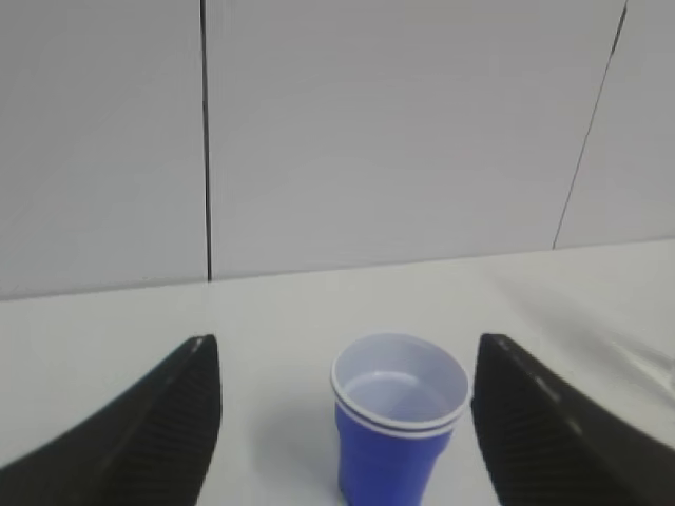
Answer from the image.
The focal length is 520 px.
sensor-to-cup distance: 23.9 cm
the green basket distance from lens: no green basket in view
